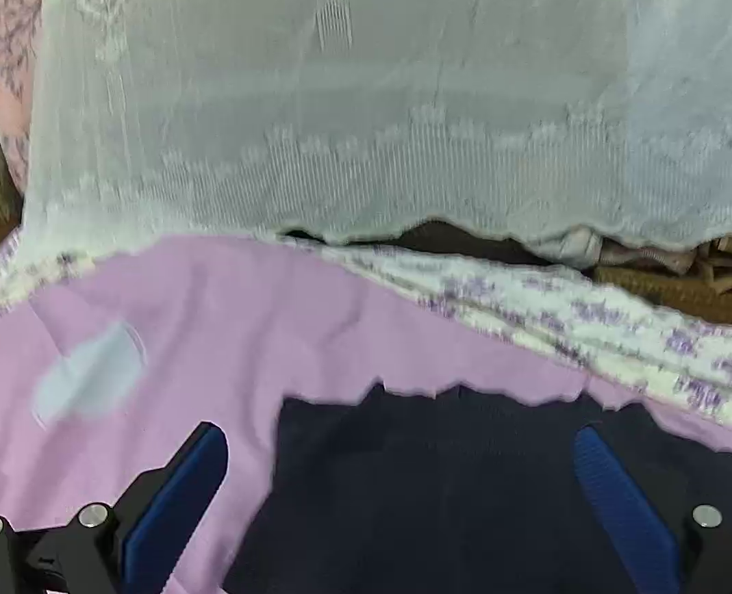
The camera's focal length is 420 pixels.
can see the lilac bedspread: Yes.
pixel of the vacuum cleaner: Not in view.
